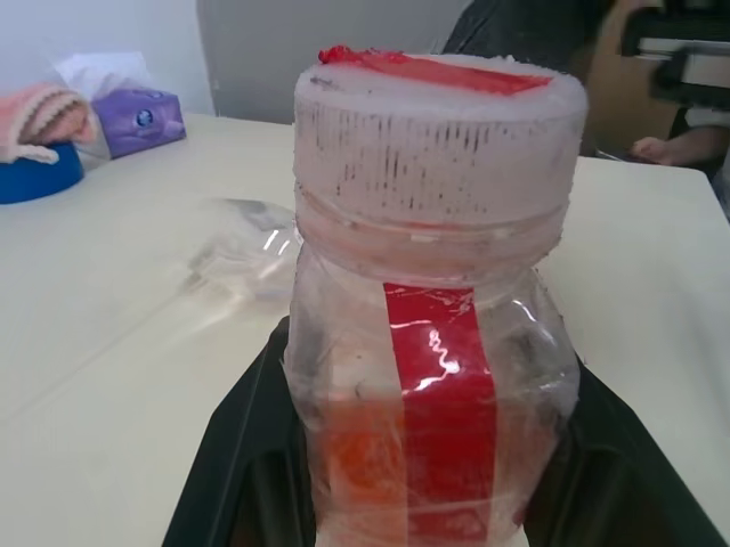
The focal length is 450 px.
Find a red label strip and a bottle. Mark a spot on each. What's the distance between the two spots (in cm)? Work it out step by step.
Red label strip: at (447, 382), depth ~ 5.6 cm
Bottle: at (416, 282), depth ~ 6.0 cm
Difference in the image plane ~ 1.3 cm
Depth difference = 6.0 - 5.6 = 0.4 cm
Straight-line distance = sqrt(difference in the image plane**2 + depth difference**2) = sqrt(1.3**2 + 0.4**2) = 1.4 cm
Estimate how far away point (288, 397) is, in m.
0.064
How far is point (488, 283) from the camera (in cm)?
6.1
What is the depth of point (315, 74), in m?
0.062
